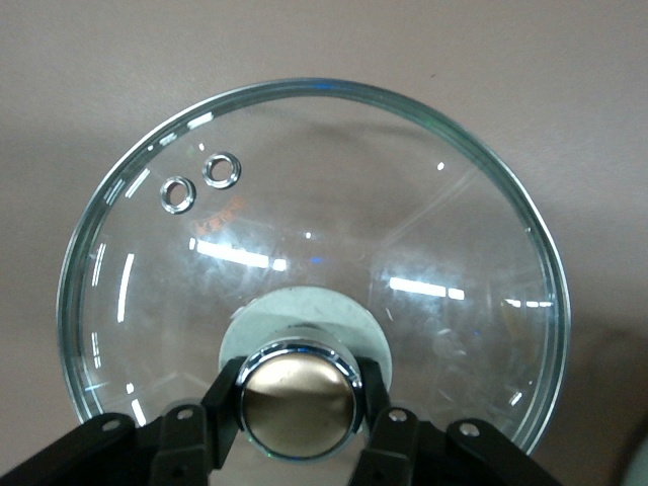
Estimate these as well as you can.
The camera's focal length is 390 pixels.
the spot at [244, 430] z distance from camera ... 5.2 inches
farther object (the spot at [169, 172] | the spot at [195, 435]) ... the spot at [169, 172]
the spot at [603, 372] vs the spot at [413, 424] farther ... the spot at [603, 372]
